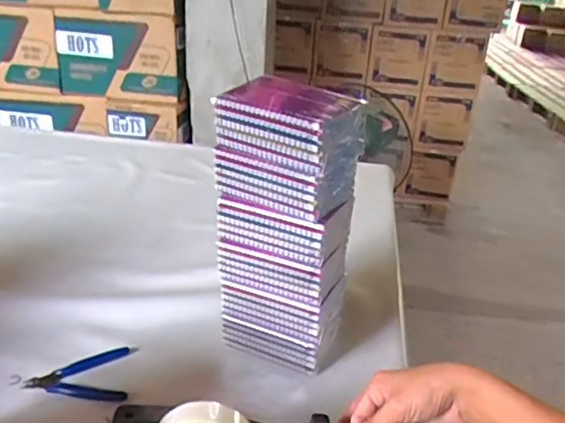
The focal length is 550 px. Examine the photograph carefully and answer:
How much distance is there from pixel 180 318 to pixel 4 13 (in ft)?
4.71

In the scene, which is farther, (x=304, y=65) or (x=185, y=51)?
(x=304, y=65)

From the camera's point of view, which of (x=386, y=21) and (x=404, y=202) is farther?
(x=404, y=202)

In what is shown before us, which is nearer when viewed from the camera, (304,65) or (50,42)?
(50,42)

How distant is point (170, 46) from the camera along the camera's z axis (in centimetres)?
171.5

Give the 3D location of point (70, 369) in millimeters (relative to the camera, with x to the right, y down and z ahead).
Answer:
(-251, 187, 650)

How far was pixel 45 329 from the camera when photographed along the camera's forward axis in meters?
0.72

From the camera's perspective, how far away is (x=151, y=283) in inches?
32.11

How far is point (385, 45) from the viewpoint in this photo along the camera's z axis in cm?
240.9

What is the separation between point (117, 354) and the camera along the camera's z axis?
67.4 centimetres

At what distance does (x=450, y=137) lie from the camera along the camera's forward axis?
8.306 ft

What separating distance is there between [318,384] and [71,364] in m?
0.30

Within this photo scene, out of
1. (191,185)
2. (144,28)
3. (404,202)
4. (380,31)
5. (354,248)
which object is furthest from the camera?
(404,202)

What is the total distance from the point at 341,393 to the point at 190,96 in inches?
53.86

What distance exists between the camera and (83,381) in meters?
0.64

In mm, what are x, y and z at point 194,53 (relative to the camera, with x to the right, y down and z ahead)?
(-283, -505, 1751)

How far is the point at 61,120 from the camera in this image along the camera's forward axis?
73.17 inches

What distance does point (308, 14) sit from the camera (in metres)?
2.35

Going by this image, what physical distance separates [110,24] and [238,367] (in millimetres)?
1389

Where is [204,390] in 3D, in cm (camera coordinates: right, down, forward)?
(-9.1, 20.9, 63.8)

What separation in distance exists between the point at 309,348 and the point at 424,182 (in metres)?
2.07

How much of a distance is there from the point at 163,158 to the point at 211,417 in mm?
819

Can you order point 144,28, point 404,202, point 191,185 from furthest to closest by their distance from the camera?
point 404,202
point 144,28
point 191,185
